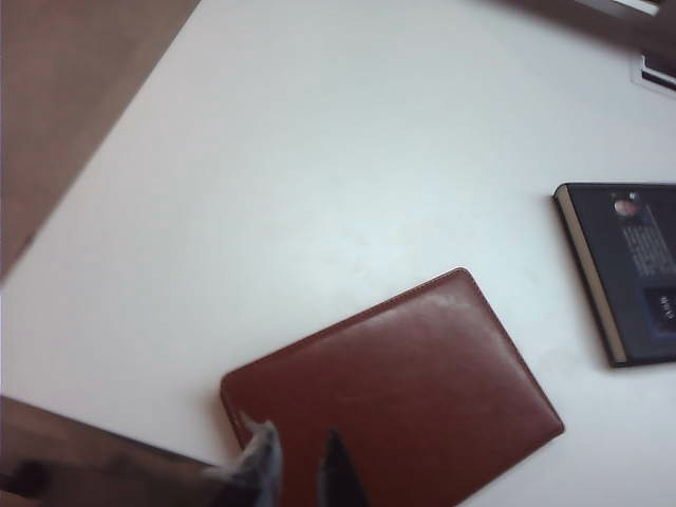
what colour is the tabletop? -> white
Range to the spot at (453, 52) in millimetres? A rough figure will do. -> 563
Is distance camera to the spot at (194, 158) smaller than 200 mm? Reply YES or NO. -> NO
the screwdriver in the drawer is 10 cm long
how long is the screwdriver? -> 10 cm
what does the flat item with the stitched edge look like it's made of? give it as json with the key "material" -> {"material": "leather or faux leather"}
What's the 3D distance the red book near (400, 390) to the black book near (634, 263) in millimetres? A rough figure will do. -> 262
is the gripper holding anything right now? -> no, it doesn't seem to be holding anything
Check whether the red book near (400, 390) lies at a greater depth than the black book near (634, 263). Reply YES or NO. -> NO
